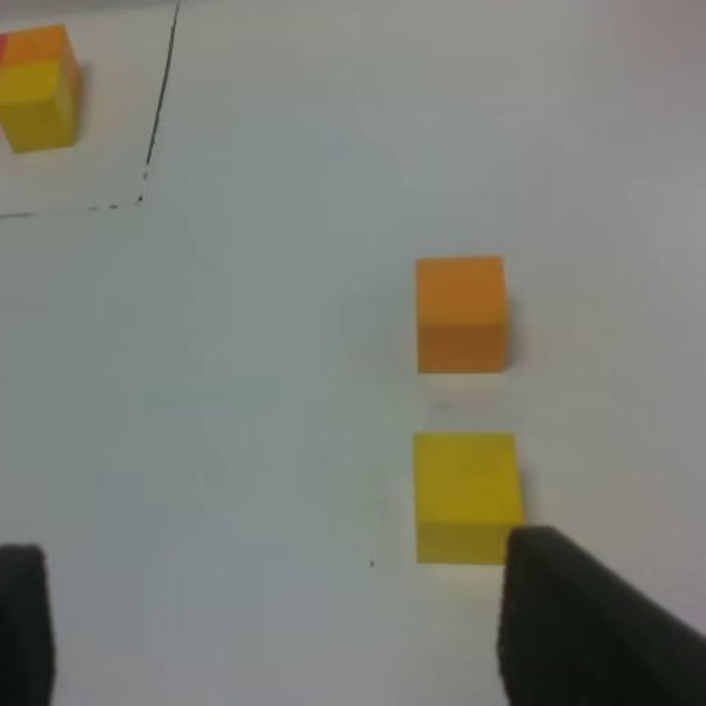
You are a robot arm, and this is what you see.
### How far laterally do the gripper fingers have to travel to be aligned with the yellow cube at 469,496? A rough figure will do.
4 inches right

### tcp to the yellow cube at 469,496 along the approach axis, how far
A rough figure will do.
8 inches

